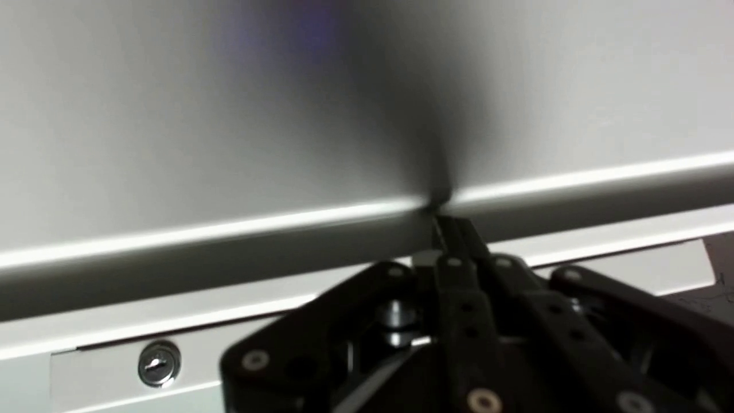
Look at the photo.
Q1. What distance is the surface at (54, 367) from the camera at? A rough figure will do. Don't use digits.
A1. twenty centimetres

